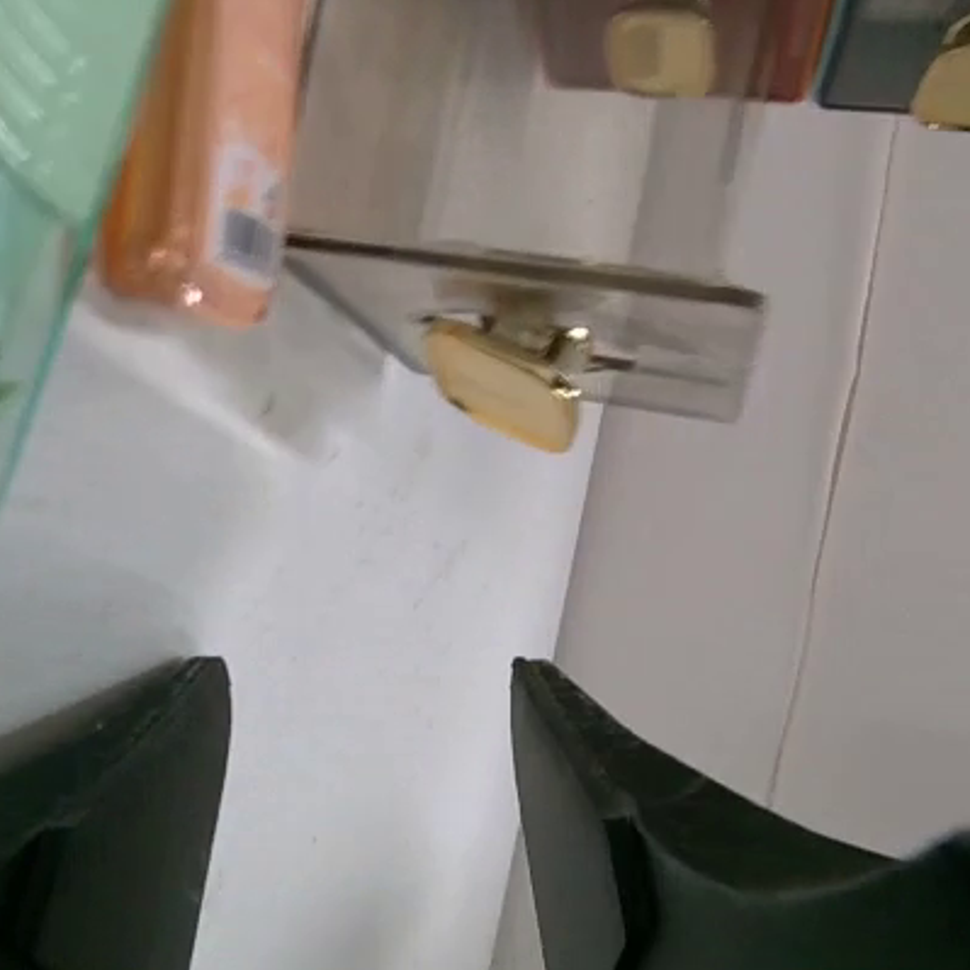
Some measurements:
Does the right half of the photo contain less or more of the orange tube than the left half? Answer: Less.
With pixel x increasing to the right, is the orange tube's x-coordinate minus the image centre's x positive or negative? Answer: Negative.
